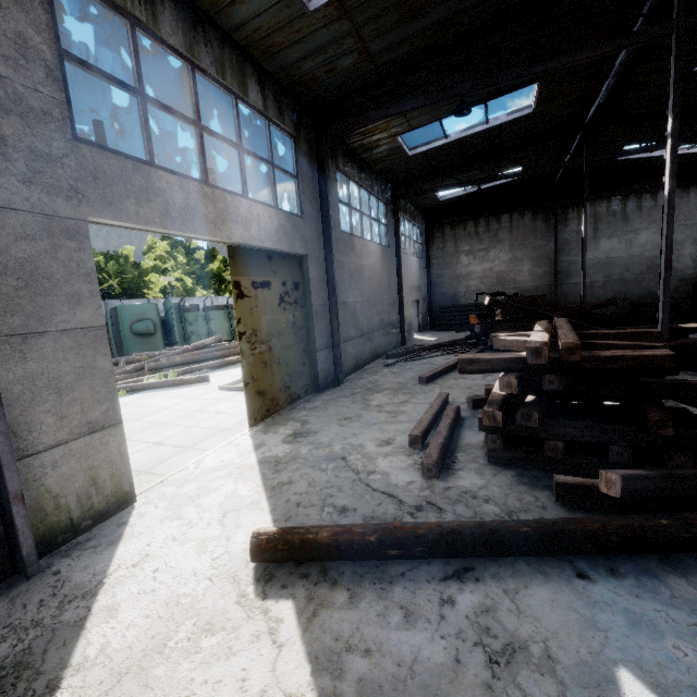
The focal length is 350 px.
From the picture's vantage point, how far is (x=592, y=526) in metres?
3.30

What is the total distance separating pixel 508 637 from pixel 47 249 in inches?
232

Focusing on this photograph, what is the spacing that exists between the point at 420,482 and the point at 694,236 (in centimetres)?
2431

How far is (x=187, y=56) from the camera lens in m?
5.93

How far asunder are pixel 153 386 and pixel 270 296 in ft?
23.6

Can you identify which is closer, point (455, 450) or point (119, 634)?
point (119, 634)

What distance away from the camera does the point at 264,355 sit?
802 centimetres

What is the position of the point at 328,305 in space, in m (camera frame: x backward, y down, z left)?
(-10.57, -1.30, 0.61)

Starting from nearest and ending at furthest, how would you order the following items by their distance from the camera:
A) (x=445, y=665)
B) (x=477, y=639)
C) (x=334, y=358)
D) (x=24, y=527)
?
(x=445, y=665) → (x=477, y=639) → (x=24, y=527) → (x=334, y=358)

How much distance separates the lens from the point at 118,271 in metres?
23.3

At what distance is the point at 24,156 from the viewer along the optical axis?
384cm

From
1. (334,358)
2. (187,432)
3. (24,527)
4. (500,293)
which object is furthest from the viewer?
(500,293)

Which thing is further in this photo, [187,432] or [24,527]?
[187,432]

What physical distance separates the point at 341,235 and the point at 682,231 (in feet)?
67.1

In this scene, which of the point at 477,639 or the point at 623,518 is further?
the point at 623,518

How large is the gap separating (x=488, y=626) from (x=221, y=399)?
30.6 ft

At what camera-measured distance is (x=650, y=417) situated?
429 centimetres

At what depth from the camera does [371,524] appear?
3.55 meters

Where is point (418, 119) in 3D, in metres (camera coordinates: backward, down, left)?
(-11.27, -7.42, -2.27)

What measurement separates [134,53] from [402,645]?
7.83 meters

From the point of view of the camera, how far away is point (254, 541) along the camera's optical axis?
3.50 m

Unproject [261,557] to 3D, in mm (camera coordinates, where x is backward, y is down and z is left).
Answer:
(-3463, 2072, 860)

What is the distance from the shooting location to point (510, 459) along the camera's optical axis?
5.14 m
